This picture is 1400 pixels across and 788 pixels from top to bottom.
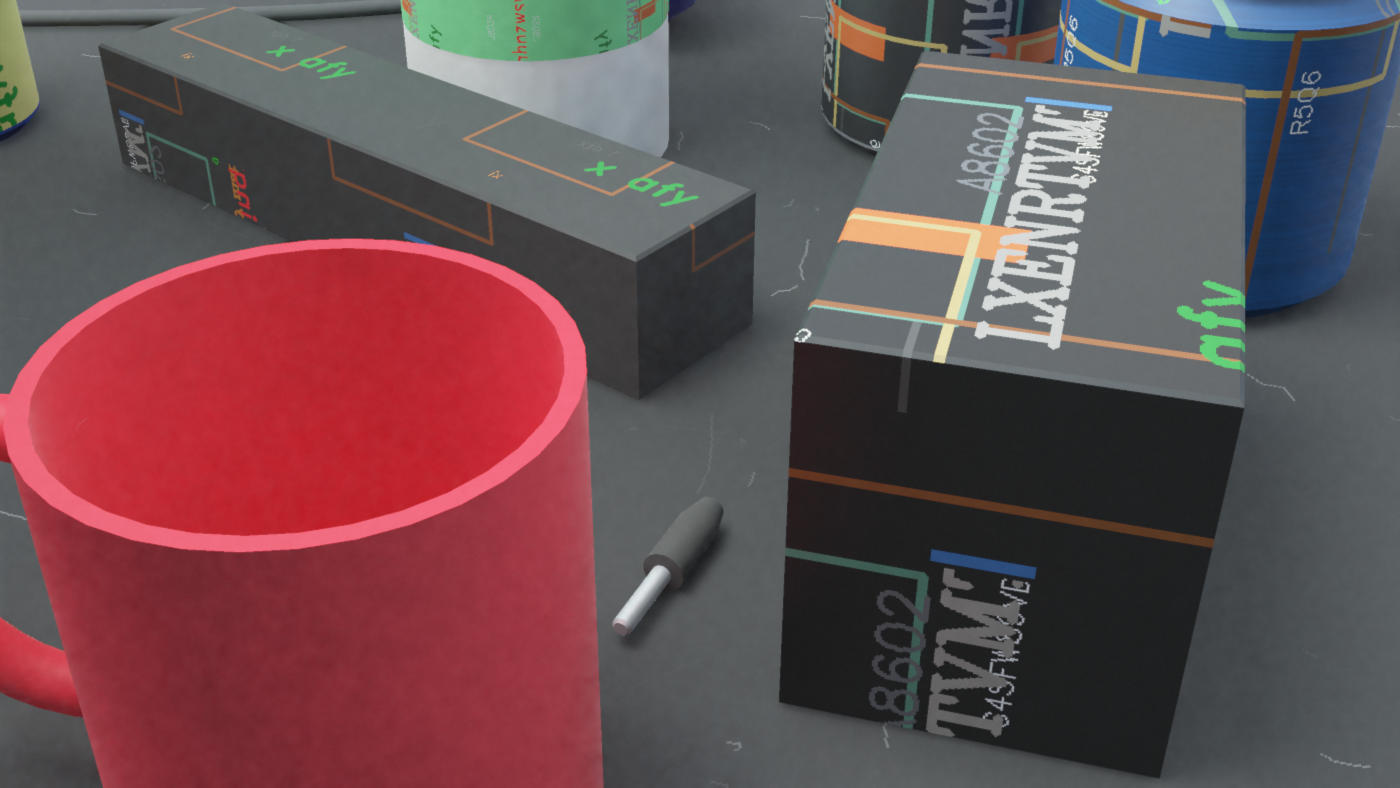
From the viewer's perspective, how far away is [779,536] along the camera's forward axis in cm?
33.1

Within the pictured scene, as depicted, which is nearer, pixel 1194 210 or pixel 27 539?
pixel 1194 210

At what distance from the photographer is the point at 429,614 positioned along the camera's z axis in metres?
0.203

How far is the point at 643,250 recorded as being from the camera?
1.162ft

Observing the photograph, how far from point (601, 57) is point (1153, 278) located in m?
0.218

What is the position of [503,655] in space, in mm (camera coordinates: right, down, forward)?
(-26, 35, 216)

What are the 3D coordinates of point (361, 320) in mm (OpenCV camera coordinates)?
(-54, -12, 259)

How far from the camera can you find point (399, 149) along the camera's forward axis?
396 mm

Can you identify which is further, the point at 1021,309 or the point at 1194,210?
the point at 1194,210

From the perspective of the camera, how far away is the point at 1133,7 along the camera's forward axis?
14.51 inches

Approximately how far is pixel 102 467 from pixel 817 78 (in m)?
0.335

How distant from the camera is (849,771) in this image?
0.278 m

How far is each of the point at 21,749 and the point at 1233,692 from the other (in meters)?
0.215

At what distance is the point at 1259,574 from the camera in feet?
1.056

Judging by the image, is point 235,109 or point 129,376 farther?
point 235,109

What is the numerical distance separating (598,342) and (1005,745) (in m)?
0.139

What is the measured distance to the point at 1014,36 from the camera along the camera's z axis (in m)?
0.449
